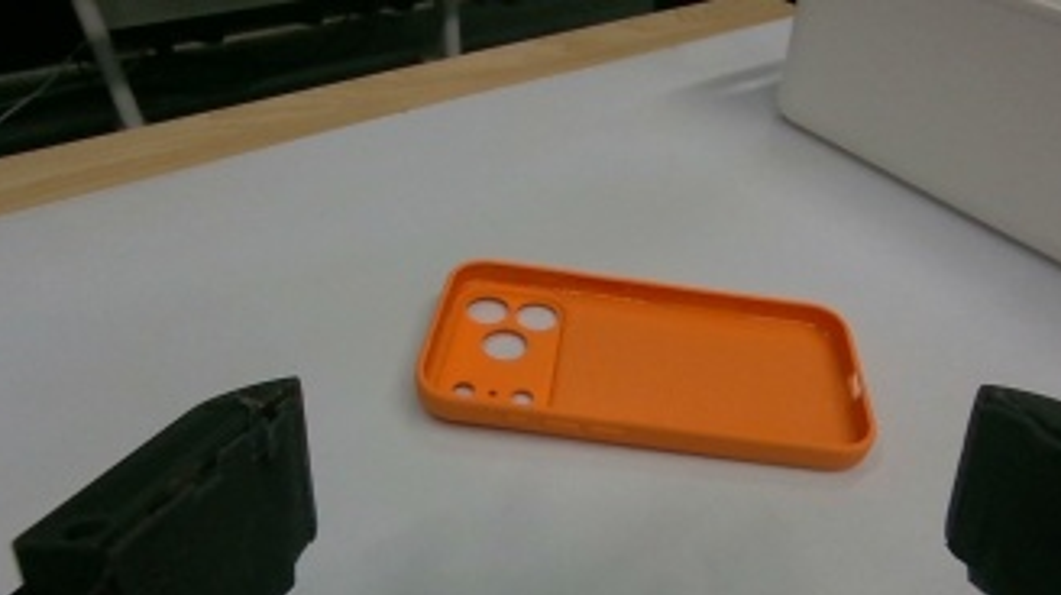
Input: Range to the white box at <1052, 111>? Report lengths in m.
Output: 0.288 meters
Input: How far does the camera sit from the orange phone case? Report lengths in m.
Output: 0.257 meters
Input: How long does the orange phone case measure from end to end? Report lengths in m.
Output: 0.155 meters
